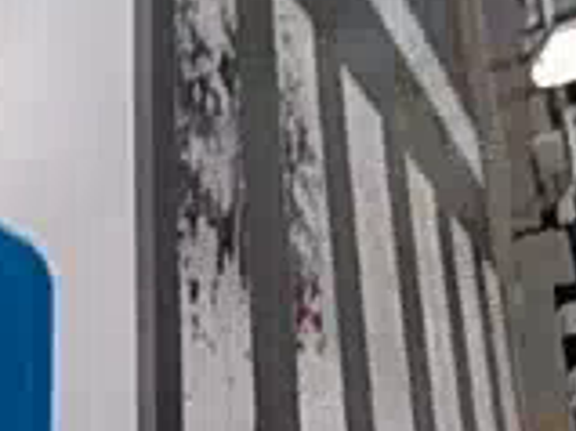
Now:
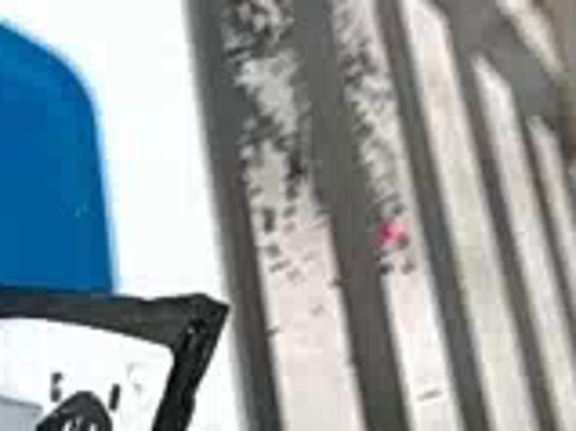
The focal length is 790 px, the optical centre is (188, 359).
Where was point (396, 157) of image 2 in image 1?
[321, 241]
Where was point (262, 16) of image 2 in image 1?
[212, 98]
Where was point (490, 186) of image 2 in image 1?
[406, 277]
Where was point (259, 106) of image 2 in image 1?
[198, 183]
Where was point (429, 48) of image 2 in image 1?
[363, 143]
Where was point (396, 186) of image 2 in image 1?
[317, 269]
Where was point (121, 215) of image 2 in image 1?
[59, 343]
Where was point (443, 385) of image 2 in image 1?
out of view
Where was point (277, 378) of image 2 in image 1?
out of view
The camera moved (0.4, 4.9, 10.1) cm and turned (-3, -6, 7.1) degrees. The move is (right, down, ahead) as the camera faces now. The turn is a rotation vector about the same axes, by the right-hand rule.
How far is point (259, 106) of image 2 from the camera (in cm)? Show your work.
Match in image 1: (198, 183)
Lens distortion: small
Without the rotation = (198, 183) rotated by (3, 6, -7.1) degrees = (257, 133)
Shift in y = 133 - 106 = 27 px
Pixels from centre = 133 - 359 = -226 px
Depth = (focal length × move down - pixels from centre × move ahead) / shift = (790 × 4.9 - (-226) × 10.1) / 27 = (3871 - (-2282.6)) / 27 = 6153.6 / 27 = 227.9 cm
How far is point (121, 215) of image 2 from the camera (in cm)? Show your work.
Match in image 1: (59, 343)
Lens distortion: small
Without the rotation = (59, 343) rotated by (3, 6, -7.1) degrees = (139, 313)
Shift in y = 313 - 215 = 98 px
Pixels from centre = 313 - 359 = -46 px
Depth = (focal length × move down - pixels from centre × move ahead) / shift = (790 × 4.9 - (-46) × 10.1) / 98 = (3871 - (-464.6)) / 98 = 4335.6 / 98 = 44.2 cm
